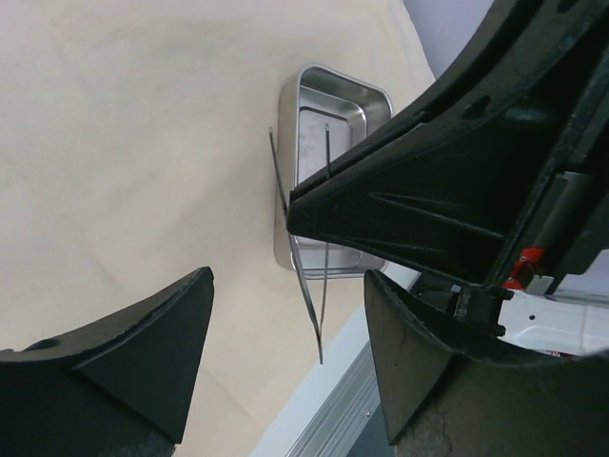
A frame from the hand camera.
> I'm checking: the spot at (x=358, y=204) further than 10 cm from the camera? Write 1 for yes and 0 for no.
1
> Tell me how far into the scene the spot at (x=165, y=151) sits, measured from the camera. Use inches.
14.0 in
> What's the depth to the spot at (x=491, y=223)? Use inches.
5.1 in
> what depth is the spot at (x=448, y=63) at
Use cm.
63.2 cm
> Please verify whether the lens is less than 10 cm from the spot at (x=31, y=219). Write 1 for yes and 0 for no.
0
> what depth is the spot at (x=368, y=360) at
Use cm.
53.2 cm
